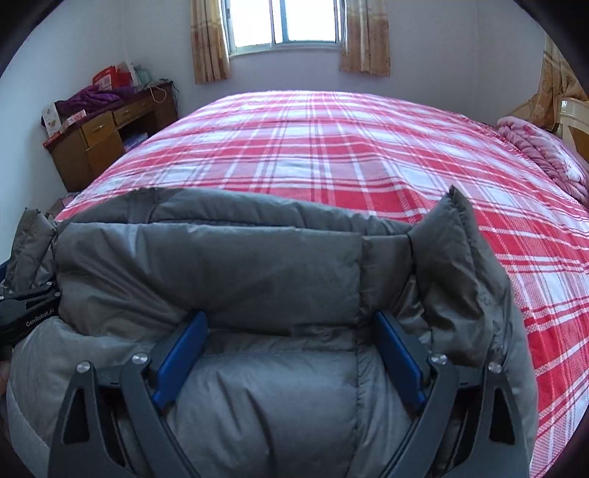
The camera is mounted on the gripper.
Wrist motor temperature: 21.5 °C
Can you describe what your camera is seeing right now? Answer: Two gripper jaws are at a puffy, quilted garment in a bedroom, with a checked bed behind it, a wooden desk with items on it to the left, and a curtained window at the back.
In this picture, how far from the camera is the red plaid bed at (331,147)? Answer: That's 29.9 cm.
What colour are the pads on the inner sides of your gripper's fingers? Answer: The pads are blue.
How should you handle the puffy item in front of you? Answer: Grip it firmly by a thick fold and lift slowly, so that the slippery fabric doesn't slide out or snag.
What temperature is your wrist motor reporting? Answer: My wrist motor is reporting 21.5 °C.
